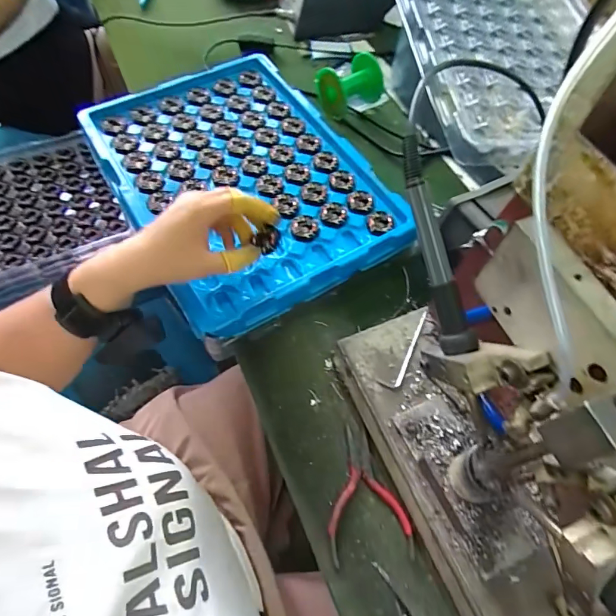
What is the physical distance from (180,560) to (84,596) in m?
0.069

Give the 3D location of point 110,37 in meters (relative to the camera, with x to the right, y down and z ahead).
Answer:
(-0.386, -0.530, 0.841)

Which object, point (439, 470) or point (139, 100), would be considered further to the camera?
point (139, 100)

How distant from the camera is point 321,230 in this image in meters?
0.479

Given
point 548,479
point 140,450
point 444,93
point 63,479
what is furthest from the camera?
point 444,93

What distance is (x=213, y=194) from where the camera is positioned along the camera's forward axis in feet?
1.231

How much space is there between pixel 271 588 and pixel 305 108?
0.595 metres

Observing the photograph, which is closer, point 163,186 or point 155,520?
point 155,520

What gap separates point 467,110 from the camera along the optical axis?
20.24 inches

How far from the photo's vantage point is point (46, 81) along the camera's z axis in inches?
40.46

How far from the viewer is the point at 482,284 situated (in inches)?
10.19

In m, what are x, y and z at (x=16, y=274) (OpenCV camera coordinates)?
(-0.427, -0.048, 0.630)

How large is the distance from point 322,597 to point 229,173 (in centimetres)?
55.6

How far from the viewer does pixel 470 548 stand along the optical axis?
31.8cm

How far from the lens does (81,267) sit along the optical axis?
14.94 inches

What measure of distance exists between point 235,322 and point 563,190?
0.284 metres

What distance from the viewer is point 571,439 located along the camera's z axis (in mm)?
179

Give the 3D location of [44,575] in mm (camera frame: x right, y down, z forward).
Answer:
(-134, 136, 219)

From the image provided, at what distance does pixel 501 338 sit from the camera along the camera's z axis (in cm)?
25.9

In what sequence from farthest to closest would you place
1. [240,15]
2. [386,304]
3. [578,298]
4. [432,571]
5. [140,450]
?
[240,15] > [386,304] > [432,571] > [140,450] > [578,298]

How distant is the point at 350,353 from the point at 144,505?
0.210m

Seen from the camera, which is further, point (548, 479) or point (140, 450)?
point (140, 450)

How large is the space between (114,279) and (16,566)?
22.5 cm
